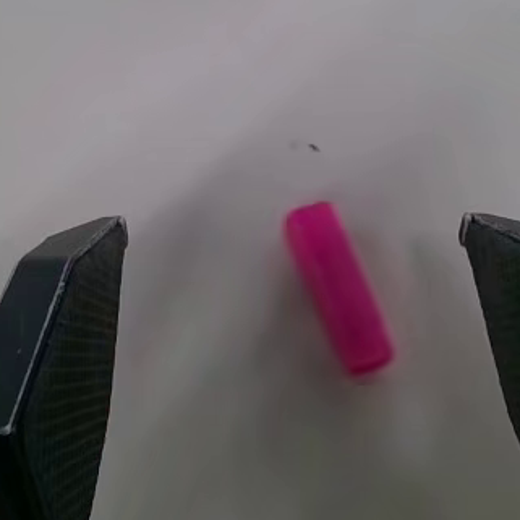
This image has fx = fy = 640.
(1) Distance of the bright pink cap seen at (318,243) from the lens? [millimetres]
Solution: 114
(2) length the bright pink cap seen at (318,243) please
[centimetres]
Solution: 3.1
